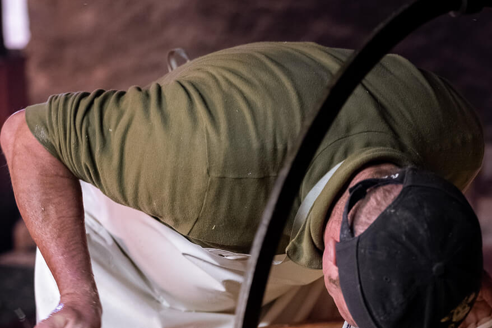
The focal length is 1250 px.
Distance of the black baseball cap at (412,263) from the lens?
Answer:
The z-distance from the camera to the black baseball cap at (412,263) is 64.2 inches.
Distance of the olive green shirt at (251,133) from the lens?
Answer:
The z-distance from the camera to the olive green shirt at (251,133) is 74.1 inches.
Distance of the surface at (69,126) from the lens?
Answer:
The z-distance from the camera to the surface at (69,126) is 75.1 inches.
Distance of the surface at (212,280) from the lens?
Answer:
The z-distance from the camera to the surface at (212,280) is 89.5 inches.
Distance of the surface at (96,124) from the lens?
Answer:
The z-distance from the camera to the surface at (96,124) is 75.1 inches.
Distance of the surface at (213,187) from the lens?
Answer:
The z-distance from the camera to the surface at (213,187) is 74.5 inches.
